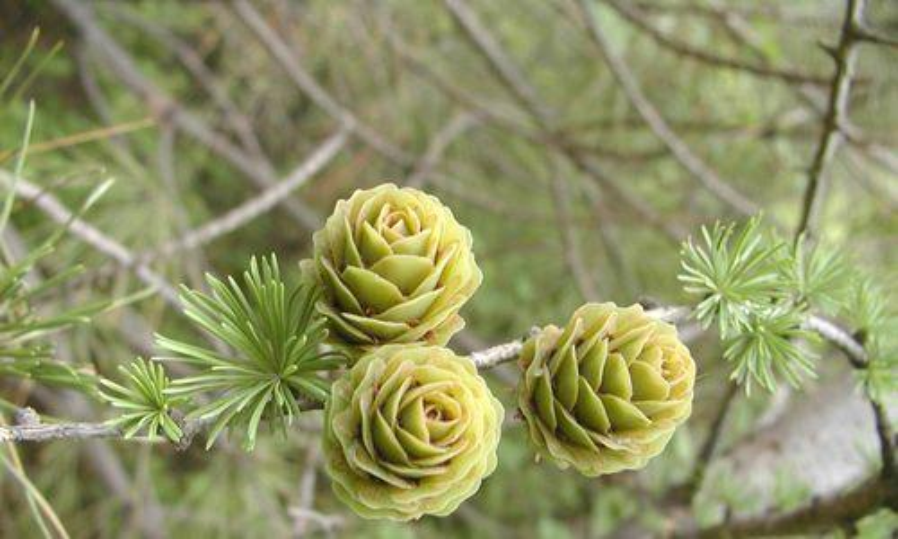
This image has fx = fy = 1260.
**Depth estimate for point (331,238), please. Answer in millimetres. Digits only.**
176

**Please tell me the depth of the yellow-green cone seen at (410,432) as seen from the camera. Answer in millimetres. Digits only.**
163

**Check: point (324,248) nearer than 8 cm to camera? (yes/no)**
No

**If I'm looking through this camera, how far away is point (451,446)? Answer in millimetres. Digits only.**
162

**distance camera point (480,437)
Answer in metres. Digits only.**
0.164

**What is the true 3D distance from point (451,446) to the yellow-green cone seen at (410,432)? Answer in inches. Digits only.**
0.2

